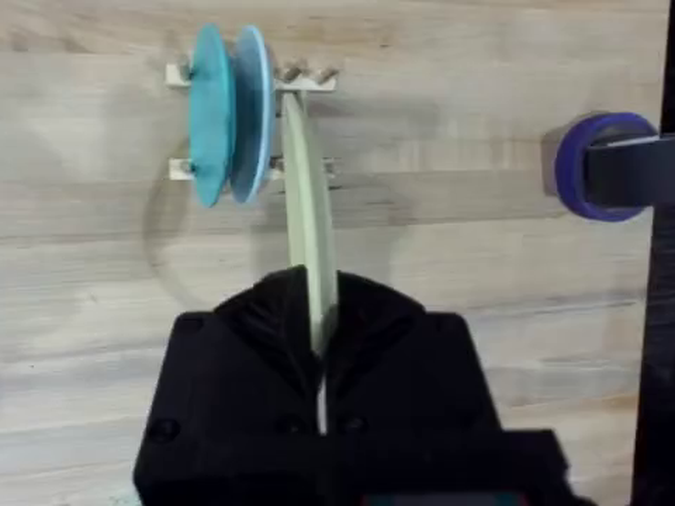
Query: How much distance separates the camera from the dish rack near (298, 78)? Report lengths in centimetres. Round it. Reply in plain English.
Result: That's 39 cm.
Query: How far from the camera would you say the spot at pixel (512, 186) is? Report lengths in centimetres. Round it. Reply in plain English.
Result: Maybe 47 cm.
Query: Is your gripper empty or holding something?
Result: Holding something
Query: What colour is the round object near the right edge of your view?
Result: The round object near the right edge is purple.
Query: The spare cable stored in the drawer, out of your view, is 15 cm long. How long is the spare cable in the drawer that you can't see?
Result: 15 cm
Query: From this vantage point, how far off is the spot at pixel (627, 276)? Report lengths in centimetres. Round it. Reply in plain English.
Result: It's 52 cm away.
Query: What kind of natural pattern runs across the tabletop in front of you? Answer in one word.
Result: Woodgrain
